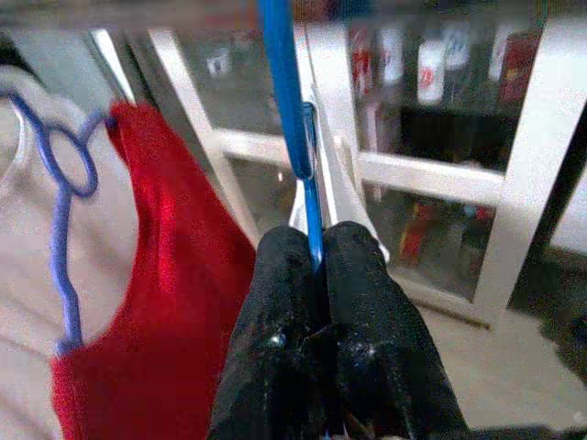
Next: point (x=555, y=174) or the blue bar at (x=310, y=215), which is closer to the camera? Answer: blue bar at (x=310, y=215)
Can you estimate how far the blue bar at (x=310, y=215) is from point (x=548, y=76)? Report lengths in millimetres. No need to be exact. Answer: 469
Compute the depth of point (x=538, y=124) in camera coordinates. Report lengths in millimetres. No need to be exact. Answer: 478
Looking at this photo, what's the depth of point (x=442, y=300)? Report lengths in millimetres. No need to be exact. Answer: 980
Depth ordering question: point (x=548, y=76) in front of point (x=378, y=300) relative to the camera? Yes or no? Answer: no
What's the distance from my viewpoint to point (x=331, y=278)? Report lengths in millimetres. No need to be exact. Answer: 76
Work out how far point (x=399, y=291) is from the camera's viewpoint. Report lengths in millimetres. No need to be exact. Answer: 72
